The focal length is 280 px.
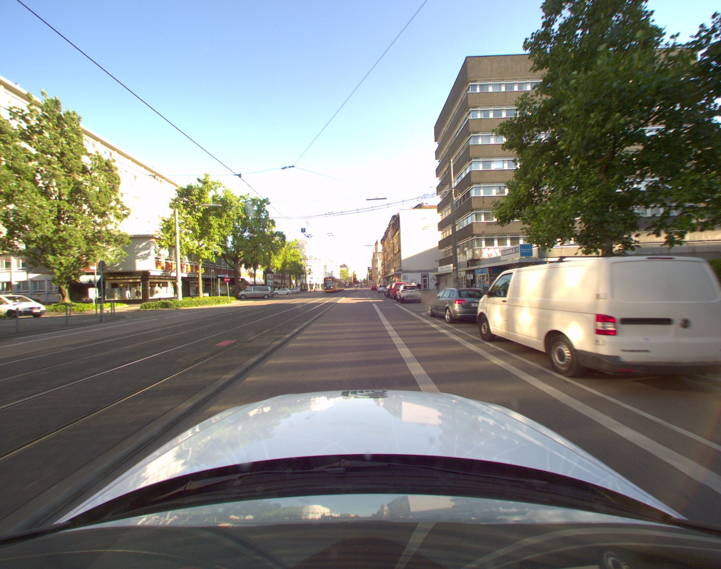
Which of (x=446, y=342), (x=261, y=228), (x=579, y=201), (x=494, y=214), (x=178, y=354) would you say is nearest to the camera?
(x=178, y=354)

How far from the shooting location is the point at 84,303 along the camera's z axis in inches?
1141

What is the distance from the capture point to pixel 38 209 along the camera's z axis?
24.2 m

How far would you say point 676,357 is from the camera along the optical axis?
151 inches

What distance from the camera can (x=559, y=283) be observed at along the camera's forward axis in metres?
4.80

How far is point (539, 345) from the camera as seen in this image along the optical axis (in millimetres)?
5274

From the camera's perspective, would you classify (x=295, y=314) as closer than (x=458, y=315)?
No

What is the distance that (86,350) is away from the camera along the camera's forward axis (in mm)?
6859

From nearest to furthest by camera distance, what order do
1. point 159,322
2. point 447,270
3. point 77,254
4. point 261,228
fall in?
point 159,322 < point 77,254 < point 447,270 < point 261,228

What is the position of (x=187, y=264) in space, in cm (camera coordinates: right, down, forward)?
(-2465, -287, 3997)

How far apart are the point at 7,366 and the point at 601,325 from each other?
1063 cm

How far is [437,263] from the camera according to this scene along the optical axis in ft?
177

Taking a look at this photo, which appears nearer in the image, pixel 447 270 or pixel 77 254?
pixel 77 254

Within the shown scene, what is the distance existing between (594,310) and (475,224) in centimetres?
3099

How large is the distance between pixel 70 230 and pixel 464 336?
35.7 meters

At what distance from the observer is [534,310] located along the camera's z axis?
17.6 ft

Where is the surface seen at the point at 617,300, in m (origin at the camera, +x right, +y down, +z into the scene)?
(3.62, 0.22, 3.96)

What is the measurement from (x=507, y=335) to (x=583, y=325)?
225cm

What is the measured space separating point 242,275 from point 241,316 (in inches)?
1960

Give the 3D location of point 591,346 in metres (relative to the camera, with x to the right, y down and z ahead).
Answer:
(3.35, 0.89, 4.08)

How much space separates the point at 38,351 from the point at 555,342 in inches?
456

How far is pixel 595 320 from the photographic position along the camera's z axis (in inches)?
157

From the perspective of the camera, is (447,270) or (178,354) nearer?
(178,354)
